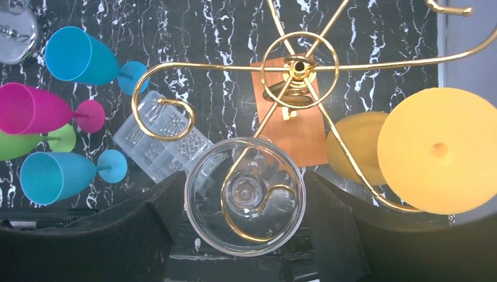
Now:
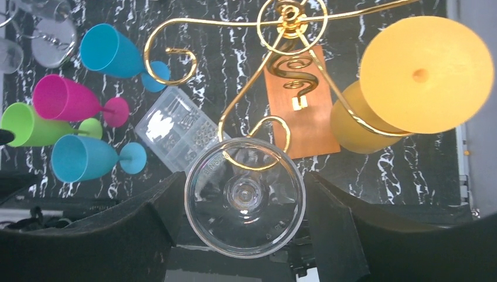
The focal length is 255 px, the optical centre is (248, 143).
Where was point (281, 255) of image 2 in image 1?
[270, 263]
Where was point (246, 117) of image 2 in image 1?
[233, 125]
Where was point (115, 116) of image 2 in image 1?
[90, 121]
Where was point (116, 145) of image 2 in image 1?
[93, 152]
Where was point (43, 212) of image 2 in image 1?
[12, 223]
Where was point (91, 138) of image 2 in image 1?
[64, 153]
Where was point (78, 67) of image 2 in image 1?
[42, 64]
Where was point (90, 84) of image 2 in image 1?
[58, 84]
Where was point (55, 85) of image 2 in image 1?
[18, 95]
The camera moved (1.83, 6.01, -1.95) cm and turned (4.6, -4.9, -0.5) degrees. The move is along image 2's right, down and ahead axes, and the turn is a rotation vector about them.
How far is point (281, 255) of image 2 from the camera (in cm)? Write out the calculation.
Match in image 1: (270, 263)
Lens distortion: small
Corrected for the turn = (270, 263) rotated by (-4.6, 4.9, 0.5) degrees = (292, 291)
Parallax in y = 291 - 255 = 36 px
Pixels from centre = 291 - 143 = 148 px
Depth = (focal length * move down - pixels from centre * move ahead) / parallax = (255 * 6.01 - 148 * (-1.95)) / 36 = (1532.55 - (-288.6)) / 36 = 1821.15 / 36 = 50.6 cm
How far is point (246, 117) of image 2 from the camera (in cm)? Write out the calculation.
Match in image 1: (233, 125)
Lens distortion: small
Corrected for the turn = (233, 125) rotated by (-4.6, 4.9, 0.5) degrees = (255, 145)
Parallax in y = 145 - 117 = 28 px
Pixels from centre = 145 - 143 = 2 px
Depth = (focal length * move down - pixels from centre * move ahead) / parallax = (255 * 6.01 - 2 * (-1.95)) / 28 = (1532.55 - (-3.9)) / 28 = 1536.45 / 28 = 54.9 cm
